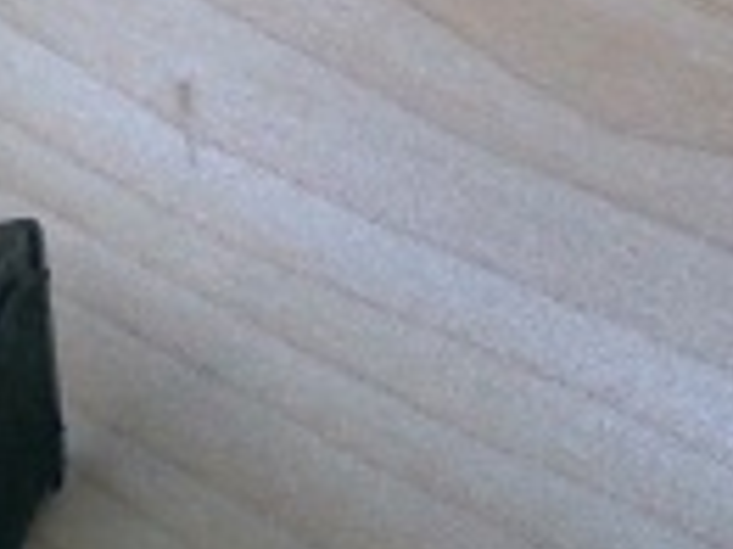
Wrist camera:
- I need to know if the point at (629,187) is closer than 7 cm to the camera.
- Nope
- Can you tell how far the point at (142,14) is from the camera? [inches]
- 5.0 in
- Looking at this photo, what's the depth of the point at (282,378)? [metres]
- 0.109 m
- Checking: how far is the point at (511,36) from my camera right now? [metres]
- 0.124 m
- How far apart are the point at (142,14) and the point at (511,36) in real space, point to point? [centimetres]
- 3.8 cm
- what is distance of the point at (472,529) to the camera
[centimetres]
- 10.2 cm
